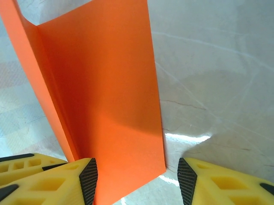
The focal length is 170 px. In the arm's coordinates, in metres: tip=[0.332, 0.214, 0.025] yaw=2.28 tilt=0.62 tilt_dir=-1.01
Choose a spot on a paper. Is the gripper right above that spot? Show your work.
Paper: pixel (103, 94)
Going straight down, the gripper lands at: (150, 153)
Offset right in the image ~ -0.033 m
Offset up in the image ~ 0.034 m
Image right, in the arm's axes = (cos(yaw), sin(yaw)) = (cos(2.28), sin(2.28)) = (-0.651, 0.759)
Image up, in the arm's axes = (-sin(yaw), cos(yaw)) = (-0.759, -0.651)
Move = offset right * image right + offset up * image up = -0.033 * (-0.651, 0.759) + 0.034 * (-0.759, -0.651) = (-0.004, -0.047) m
Goal = tip + move = (0.332, 0.214) + (-0.004, -0.047) = (0.328, 0.167) m
Length of the move = sqrt((-0.004)**2 + (-0.047)**2) = 0.047 m
Lined up (within 0.02 m)? 0.047 >= 0.02, so no
